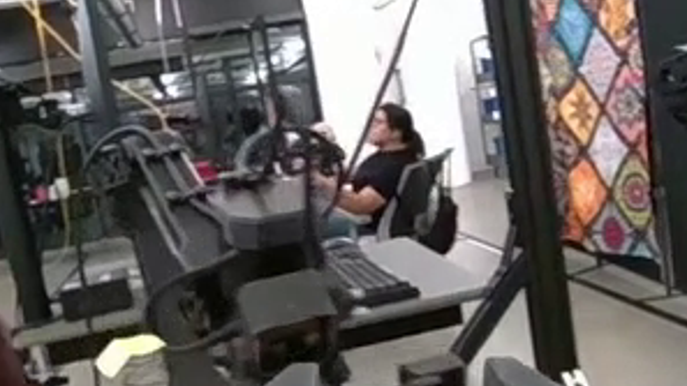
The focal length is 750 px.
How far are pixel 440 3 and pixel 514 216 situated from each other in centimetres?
466.4

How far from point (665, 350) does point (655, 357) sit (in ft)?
0.319

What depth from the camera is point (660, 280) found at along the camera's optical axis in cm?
363.9

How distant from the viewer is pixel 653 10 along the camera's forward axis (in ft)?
11.498

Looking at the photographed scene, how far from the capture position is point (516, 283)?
73.7 cm

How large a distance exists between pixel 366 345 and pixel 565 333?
1.737 feet

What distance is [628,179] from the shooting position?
3735mm

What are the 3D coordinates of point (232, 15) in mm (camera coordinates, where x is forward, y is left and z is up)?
(5291, 776, 1226)

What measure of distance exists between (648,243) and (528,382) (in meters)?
3.872

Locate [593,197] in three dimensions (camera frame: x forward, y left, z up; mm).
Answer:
(3984, -1311, -31)

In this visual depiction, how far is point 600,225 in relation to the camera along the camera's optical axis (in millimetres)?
3965

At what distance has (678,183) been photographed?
3.497 m

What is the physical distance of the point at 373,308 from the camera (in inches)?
48.32

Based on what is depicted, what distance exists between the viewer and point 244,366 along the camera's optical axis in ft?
1.386

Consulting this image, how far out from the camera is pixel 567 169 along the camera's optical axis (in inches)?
162.53

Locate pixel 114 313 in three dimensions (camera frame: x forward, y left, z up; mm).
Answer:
(1170, 365, -192)

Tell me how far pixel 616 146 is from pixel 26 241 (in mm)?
3191

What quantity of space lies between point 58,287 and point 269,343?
3.084 feet
